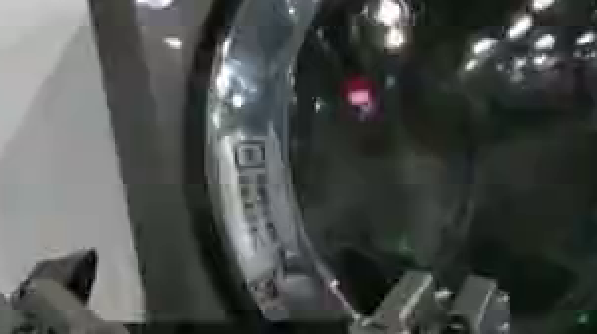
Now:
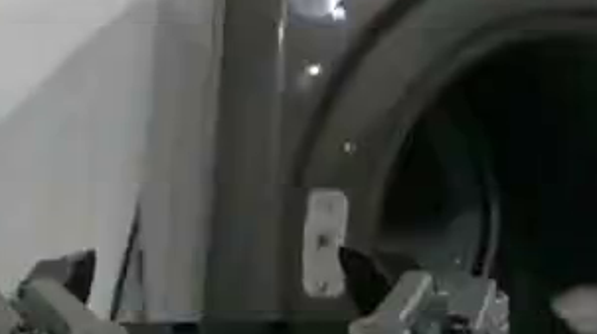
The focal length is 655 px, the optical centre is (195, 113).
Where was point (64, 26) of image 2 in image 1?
[32, 56]
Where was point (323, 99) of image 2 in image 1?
[193, 66]
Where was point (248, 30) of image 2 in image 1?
[115, 32]
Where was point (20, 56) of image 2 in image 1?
[1, 95]
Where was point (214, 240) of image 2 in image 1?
[135, 217]
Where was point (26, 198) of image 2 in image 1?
[43, 221]
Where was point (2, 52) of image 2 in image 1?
out of view
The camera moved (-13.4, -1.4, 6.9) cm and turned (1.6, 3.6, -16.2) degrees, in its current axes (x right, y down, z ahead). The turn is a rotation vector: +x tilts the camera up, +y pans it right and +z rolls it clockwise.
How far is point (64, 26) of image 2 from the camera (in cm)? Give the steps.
Same point in image 1: (32, 56)
Lens distortion: small
Corrected for the turn = (32, 56) rotated by (-1.6, -3.6, 16.2) degrees = (9, 24)
Parallax in x = 9 - 64 = -55 px
Pixels from centre = 9 - 195 = -186 px
Depth = (focal length · move right - pixels from centre · move ahead) / parallax = (655 · (-13.4) - (-186) · 6.9) / (-55) = (-8777 - (-1283.4)) / (-55) = -7493.6 / (-55) = 136.2 cm
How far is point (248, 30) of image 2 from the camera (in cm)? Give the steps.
Same point in image 1: (115, 32)
Lens distortion: small
Corrected for the turn = (115, 32) rotated by (-1.6, -3.6, 16.2) degrees = (97, 25)
Parallax in x = 97 - 248 = -151 px
Pixels from centre = 97 - 195 = -98 px
Depth = (focal length · move right - pixels from centre · move ahead) / parallax = (655 · (-13.4) - (-98) · 6.9) / (-151) = (-8777 - (-676.2)) / (-151) = -8100.8 / (-151) = 53.6 cm
